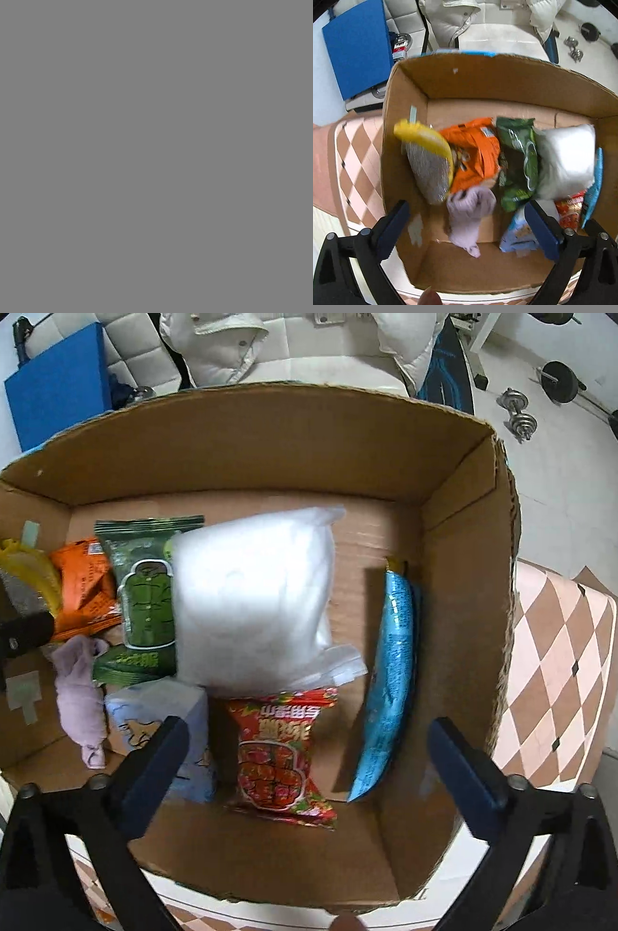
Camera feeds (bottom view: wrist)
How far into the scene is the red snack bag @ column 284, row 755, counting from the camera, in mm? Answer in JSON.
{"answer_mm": 161}
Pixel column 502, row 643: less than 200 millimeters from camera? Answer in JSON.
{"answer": true}
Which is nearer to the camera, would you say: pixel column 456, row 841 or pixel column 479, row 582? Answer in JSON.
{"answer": "pixel column 479, row 582"}
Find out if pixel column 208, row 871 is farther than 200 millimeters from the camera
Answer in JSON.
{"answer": false}
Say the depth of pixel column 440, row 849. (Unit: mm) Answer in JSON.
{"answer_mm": 99}
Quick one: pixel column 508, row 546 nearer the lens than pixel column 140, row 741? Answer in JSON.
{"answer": true}
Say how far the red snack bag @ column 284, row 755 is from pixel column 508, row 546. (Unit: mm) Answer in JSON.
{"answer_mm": 159}
